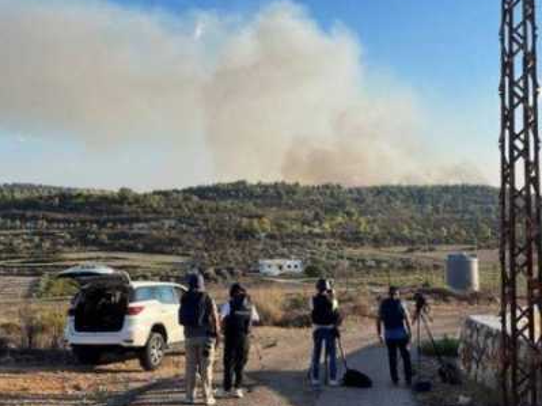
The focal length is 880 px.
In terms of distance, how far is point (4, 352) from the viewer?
18186 millimetres

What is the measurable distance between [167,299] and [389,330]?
496cm

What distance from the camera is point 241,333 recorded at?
12077 mm

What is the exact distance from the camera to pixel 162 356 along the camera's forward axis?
633 inches

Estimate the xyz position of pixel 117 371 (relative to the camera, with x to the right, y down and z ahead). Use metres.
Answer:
(-2.79, 3.06, 15.75)

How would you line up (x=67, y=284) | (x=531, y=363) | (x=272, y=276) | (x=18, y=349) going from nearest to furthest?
1. (x=531, y=363)
2. (x=18, y=349)
3. (x=67, y=284)
4. (x=272, y=276)

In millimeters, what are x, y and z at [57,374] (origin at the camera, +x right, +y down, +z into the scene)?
(-3772, 3031, 15281)

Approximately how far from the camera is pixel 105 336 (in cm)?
1545

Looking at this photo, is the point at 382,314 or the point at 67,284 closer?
the point at 382,314

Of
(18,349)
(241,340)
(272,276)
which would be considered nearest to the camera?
(241,340)

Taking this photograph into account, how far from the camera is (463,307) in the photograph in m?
33.8

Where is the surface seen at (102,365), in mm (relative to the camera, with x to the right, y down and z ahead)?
(-3196, 3097, 16445)

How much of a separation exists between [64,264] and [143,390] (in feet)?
198

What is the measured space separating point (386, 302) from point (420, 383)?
1.30 meters

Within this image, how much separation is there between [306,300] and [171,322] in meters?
17.4

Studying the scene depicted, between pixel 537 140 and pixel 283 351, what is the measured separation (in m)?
10.4

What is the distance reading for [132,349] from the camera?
1549cm

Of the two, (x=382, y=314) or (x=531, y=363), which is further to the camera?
(x=382, y=314)

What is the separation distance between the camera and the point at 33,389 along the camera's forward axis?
1325 centimetres

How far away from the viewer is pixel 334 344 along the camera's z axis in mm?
13258

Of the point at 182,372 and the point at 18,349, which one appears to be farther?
the point at 18,349

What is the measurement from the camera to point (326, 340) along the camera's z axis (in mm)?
12976

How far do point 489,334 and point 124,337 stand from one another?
6.54 metres
